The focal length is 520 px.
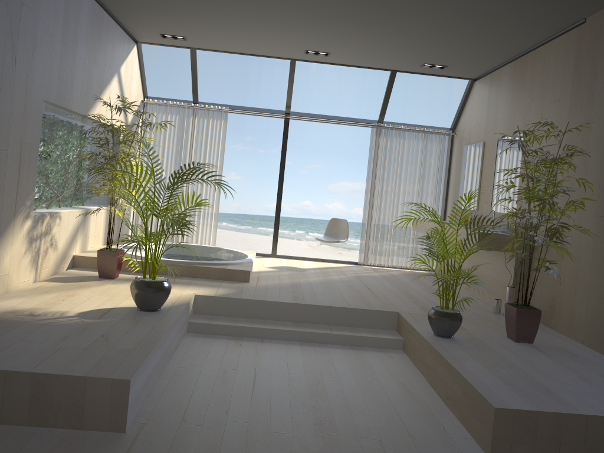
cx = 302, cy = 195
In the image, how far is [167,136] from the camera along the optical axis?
747 centimetres

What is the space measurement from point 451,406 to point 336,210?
48.2 ft

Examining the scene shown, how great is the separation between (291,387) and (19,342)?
1.63 m

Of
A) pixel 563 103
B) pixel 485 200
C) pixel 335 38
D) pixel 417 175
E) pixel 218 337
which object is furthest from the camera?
pixel 417 175

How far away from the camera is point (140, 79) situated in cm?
720

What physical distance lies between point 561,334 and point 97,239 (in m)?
4.91

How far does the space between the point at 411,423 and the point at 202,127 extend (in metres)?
5.46

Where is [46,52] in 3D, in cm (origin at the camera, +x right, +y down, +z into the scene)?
(-211, -119, 433)

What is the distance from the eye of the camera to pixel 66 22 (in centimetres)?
465

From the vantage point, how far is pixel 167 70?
16716 millimetres

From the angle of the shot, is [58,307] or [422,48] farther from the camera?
[422,48]

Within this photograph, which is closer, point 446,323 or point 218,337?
point 446,323

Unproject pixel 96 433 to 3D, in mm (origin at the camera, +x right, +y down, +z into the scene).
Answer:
(-995, 1155, 2527)

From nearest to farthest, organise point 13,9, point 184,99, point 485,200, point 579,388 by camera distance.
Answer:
point 579,388
point 13,9
point 485,200
point 184,99

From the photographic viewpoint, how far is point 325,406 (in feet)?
10.2

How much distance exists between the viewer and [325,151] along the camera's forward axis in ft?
58.8

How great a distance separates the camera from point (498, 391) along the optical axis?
290cm

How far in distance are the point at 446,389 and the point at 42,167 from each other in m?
3.72

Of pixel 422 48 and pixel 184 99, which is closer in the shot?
pixel 422 48

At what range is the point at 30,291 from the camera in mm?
4148

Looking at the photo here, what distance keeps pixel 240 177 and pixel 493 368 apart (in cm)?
1488

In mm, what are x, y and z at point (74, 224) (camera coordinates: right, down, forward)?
(-2312, 297, 5308)

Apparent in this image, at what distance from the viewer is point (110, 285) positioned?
15.3 ft
